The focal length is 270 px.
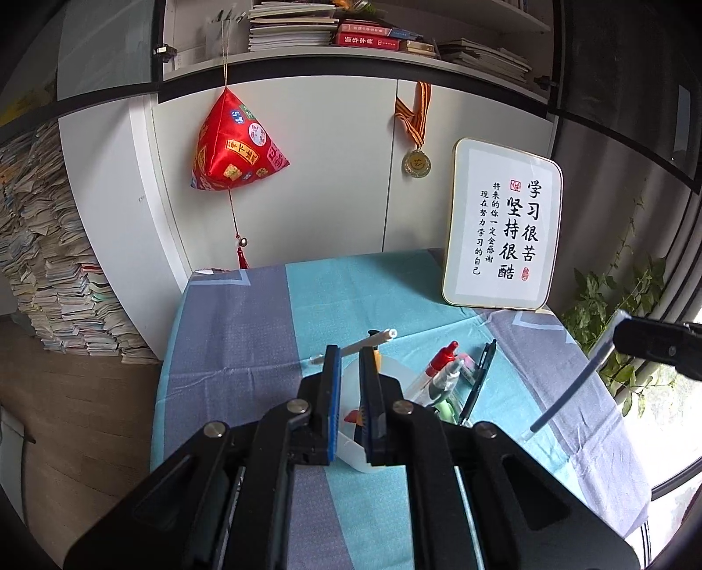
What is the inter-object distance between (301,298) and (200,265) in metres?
0.418

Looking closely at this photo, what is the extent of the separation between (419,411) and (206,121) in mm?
513

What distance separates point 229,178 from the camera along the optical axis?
15.04 inches

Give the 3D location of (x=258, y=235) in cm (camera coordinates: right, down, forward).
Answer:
(-22.3, -12.1, 60.5)

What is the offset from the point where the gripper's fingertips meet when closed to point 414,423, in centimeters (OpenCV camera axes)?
(1.8, 0.6, -6.0)

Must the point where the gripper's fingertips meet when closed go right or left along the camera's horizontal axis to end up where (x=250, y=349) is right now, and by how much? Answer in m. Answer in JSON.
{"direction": "left", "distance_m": 0.123}

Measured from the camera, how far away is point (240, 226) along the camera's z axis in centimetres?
58.0

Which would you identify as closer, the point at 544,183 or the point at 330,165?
the point at 544,183

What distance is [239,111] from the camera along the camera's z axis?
14.50 inches

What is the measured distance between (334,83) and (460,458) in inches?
22.87

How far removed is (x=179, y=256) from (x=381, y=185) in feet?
1.752

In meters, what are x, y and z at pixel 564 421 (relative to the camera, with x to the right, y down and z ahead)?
(0.257, 0.164, 0.220)

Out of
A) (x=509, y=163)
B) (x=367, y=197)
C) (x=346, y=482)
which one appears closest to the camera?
(x=346, y=482)

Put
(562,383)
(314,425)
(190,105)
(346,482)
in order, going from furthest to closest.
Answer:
(190,105) → (562,383) → (346,482) → (314,425)

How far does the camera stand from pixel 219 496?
45 millimetres

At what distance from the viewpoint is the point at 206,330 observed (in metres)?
0.317

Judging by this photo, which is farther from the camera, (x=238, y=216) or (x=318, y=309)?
(x=238, y=216)

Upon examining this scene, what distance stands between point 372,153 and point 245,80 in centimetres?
31.9

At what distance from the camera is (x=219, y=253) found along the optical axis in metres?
0.615

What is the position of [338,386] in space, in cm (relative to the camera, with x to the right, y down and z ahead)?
(-0.5, 3.6, 9.3)

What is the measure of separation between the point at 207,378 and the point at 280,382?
0.289 feet

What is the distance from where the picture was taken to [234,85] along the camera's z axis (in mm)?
377

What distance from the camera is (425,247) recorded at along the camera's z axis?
740mm

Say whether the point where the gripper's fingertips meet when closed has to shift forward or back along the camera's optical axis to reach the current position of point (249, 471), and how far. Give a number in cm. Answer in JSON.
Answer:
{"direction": "back", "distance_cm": 8.0}

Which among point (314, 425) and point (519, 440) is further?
point (519, 440)

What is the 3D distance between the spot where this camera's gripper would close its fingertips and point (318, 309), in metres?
0.233

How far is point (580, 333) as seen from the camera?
45.1cm
